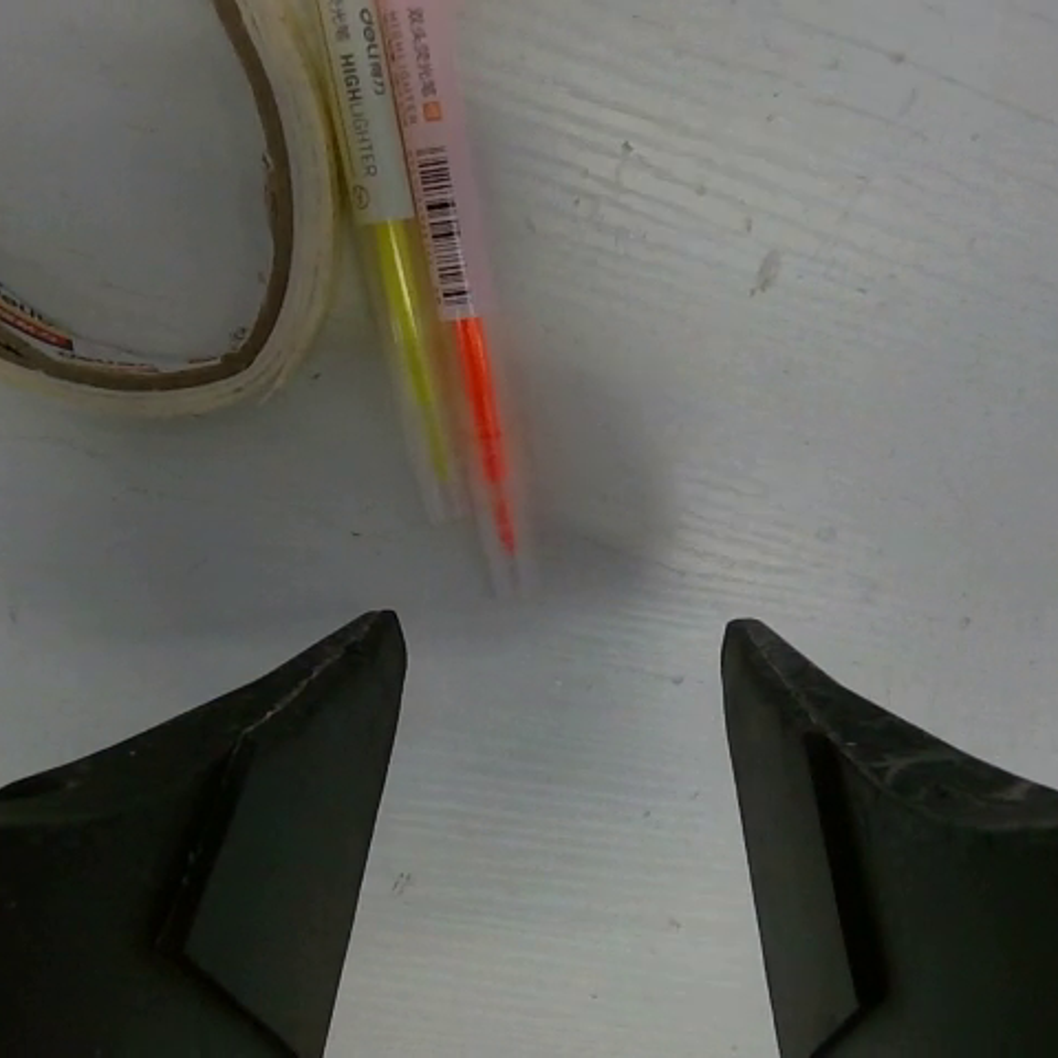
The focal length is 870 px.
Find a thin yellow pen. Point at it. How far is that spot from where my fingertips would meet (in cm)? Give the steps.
Where the fingertips would meet: pixel (558, 635), depth ≈ 14.9 cm
Thin yellow pen: pixel (369, 131), depth ≈ 13.8 cm
Forward = object depth - fingertip depth = 13.8 - 14.9 = -1.1 cm
Right of the fingertips ≈ -3.0 cm
Down from the fingertips ≈ -8.2 cm
Straight-line distance = √(forward² + right² + down²) = √((-1.1)² + (-3.0)² + (-8.2)²) = 8.8 cm
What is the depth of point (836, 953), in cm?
7.7
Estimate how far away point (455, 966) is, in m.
0.206
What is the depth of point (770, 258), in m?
0.156
